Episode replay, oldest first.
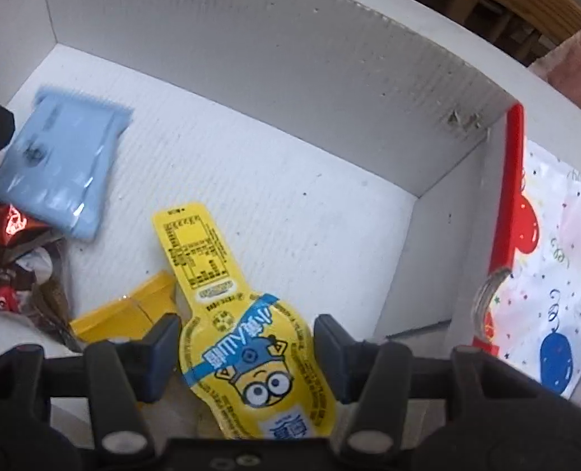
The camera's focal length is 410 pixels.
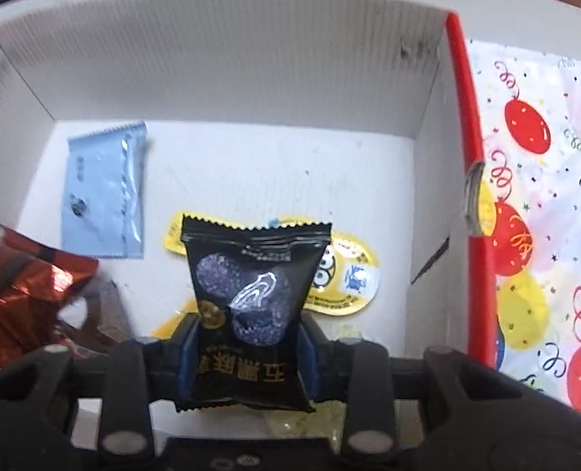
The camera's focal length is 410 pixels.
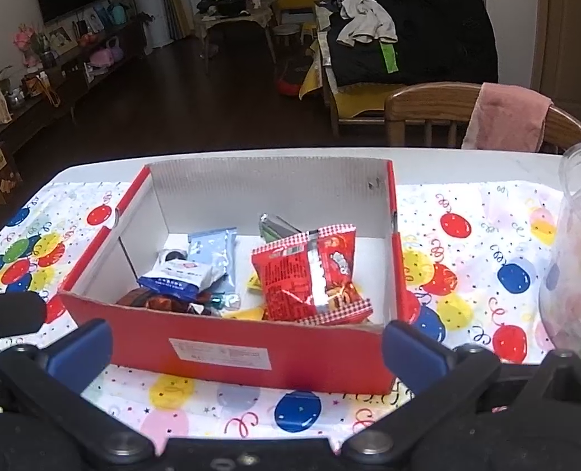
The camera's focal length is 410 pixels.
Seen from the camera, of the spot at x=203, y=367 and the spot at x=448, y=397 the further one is the spot at x=203, y=367.
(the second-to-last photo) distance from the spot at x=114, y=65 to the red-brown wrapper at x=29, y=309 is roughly 6.2 inches
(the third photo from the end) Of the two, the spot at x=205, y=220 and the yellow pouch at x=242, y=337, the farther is the spot at x=205, y=220.
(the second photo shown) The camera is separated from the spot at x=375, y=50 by 8.0 inches.
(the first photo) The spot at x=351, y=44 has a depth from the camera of 7.3 inches.
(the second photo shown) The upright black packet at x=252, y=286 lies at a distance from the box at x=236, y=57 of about 5.8 inches.
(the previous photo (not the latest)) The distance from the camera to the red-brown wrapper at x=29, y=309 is 7.6 inches.
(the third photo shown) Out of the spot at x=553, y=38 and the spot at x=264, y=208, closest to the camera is the spot at x=264, y=208.
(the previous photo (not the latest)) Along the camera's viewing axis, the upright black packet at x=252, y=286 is 5.3 inches out.
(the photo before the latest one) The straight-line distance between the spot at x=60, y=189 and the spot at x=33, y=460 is 10.5 inches.
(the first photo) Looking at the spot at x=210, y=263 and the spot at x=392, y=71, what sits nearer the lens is the spot at x=210, y=263.
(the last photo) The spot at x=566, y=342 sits 13.3 inches from the camera.
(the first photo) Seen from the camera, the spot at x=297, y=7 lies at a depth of 6.9 inches.
